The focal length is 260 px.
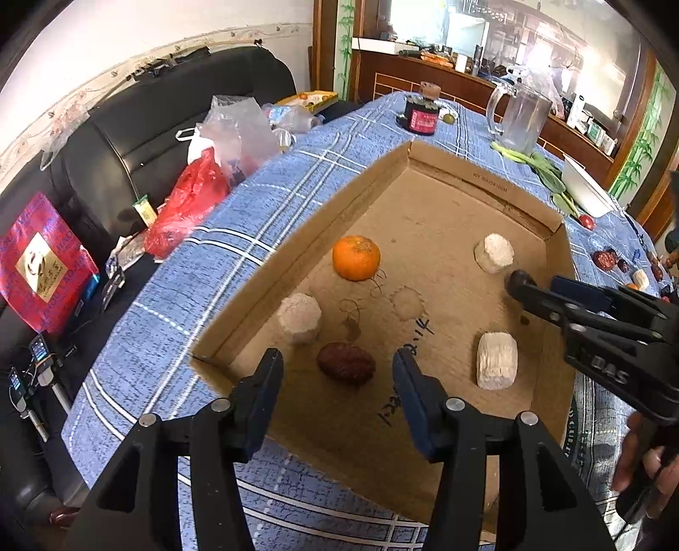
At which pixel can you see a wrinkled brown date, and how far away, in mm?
(345, 363), 135 mm

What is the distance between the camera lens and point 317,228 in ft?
0.585

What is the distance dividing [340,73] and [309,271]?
4.850 feet

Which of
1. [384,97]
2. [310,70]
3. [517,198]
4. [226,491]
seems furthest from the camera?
[310,70]

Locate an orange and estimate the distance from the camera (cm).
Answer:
(357, 257), 16.6 cm

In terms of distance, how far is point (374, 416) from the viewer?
133 millimetres

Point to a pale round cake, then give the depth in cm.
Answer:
(298, 318), 14.9 cm

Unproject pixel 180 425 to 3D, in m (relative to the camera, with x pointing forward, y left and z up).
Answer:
(0.066, 0.053, -0.047)

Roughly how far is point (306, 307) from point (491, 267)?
15.1 centimetres

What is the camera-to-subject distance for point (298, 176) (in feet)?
0.809

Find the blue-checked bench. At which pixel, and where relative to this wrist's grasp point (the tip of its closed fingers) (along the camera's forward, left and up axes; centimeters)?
(238, 237), offset (6.1, 7.8, 7.2)

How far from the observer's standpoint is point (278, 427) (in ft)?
0.383

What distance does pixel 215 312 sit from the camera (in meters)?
0.158

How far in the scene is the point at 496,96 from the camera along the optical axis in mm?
297

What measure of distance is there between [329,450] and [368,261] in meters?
0.118

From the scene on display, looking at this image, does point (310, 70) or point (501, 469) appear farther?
point (310, 70)

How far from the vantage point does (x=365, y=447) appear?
0.404 feet

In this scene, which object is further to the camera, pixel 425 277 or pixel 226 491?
pixel 425 277

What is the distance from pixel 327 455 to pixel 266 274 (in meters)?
0.108

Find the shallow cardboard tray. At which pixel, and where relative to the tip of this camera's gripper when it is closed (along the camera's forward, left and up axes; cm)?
(428,186), offset (13.3, -10.0, 14.5)

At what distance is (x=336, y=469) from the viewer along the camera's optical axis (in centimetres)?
10.0

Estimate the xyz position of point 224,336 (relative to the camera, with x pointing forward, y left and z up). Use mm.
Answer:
(134, 63, -29)
